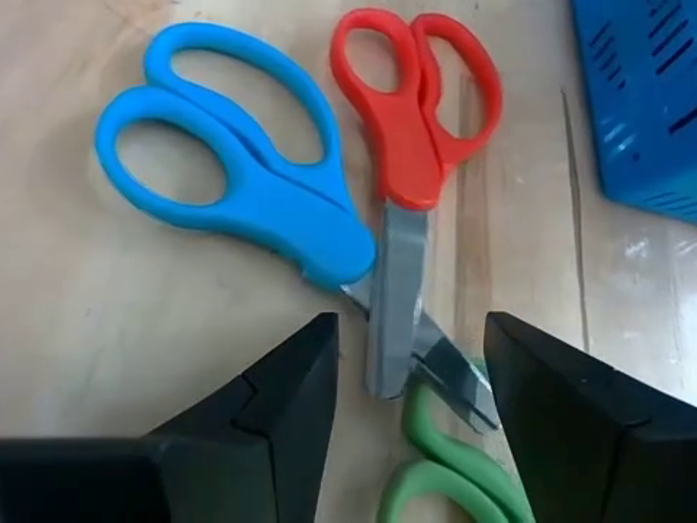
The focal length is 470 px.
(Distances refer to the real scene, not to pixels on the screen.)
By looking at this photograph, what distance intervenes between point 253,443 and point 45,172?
3.20 inches

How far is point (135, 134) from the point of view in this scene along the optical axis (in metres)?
0.113

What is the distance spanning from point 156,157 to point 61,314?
0.040m

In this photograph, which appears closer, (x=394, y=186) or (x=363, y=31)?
(x=394, y=186)

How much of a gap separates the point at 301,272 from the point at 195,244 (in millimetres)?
25

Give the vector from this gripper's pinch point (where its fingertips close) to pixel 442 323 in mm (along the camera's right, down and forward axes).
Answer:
(7, -2, 14)

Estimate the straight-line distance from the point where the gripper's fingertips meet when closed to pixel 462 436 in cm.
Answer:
2.7

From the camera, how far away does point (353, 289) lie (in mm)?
109

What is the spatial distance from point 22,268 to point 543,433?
0.341ft

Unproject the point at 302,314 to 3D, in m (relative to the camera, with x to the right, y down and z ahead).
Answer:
(-0.010, 0.012, 0.112)

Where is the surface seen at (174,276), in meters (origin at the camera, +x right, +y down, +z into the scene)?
(-0.037, 0.003, 0.105)

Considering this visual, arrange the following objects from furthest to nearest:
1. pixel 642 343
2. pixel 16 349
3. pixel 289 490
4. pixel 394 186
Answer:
pixel 642 343 > pixel 394 186 > pixel 16 349 > pixel 289 490

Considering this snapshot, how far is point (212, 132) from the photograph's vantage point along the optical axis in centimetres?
11.0

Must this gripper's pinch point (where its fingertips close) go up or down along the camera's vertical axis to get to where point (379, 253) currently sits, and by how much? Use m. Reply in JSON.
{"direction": "up", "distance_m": 0.020}

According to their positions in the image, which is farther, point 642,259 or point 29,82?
point 642,259

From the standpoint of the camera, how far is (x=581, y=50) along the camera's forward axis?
17.4cm

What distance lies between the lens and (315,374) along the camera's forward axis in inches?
3.15

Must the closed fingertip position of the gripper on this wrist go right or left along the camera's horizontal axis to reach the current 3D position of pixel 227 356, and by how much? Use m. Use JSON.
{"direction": "left", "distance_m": 0.043}

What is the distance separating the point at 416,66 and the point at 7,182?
0.345 feet

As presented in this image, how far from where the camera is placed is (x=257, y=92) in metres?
0.127

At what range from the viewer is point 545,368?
0.267ft

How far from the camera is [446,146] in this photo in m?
0.131

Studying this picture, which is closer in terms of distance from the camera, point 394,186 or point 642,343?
point 394,186

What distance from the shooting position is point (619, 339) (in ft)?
0.460

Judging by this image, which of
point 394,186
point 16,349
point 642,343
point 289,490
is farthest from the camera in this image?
point 642,343

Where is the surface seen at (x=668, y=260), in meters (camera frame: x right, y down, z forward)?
(0.113, 0.000, 0.159)

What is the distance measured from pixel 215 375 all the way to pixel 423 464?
0.049 metres
